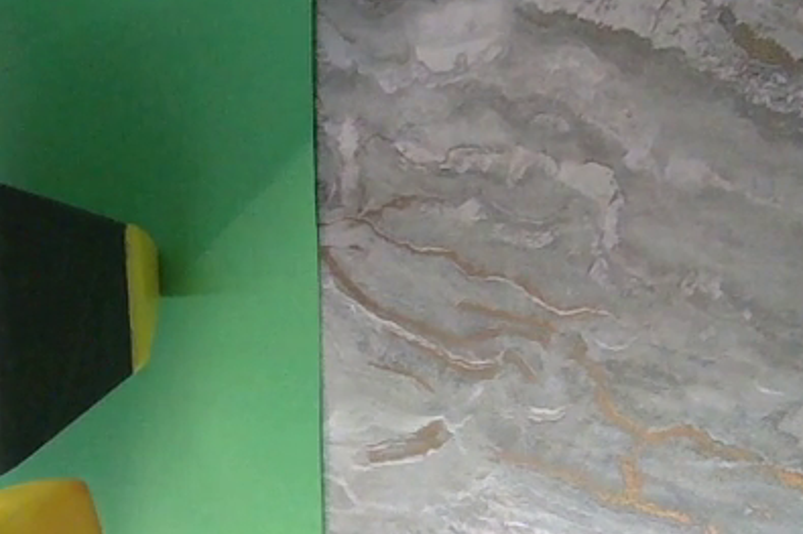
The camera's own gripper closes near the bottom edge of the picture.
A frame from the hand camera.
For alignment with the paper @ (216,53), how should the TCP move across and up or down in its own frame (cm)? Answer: To center the paper @ (216,53) on the tool axis, the gripper moves 6.9 centimetres to the left and 2.2 centimetres up.
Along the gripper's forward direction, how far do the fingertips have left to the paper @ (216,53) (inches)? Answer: About 5.3 inches.
